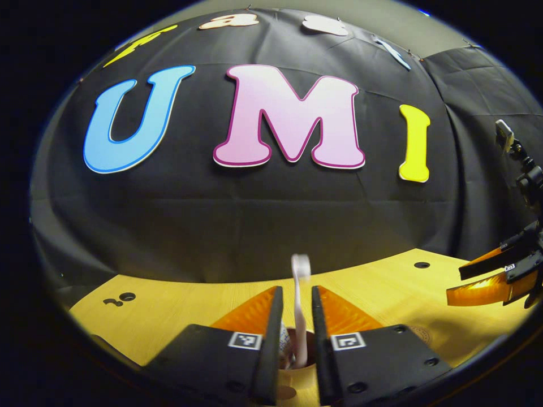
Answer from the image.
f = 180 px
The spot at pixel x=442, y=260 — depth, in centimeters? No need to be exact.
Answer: The camera is 36 centimeters from the spot at pixel x=442, y=260.
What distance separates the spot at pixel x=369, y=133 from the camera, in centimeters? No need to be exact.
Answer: The depth is 40 centimeters.
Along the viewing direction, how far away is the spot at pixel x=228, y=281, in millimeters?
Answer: 428 millimeters or so.
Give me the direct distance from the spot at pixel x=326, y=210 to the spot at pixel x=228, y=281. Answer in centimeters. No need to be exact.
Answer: It comes to 33 centimeters.
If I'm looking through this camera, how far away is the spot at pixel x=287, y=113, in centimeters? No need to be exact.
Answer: Roughly 36 centimeters from the viewpoint.
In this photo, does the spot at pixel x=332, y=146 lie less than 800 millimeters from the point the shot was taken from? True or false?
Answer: True.
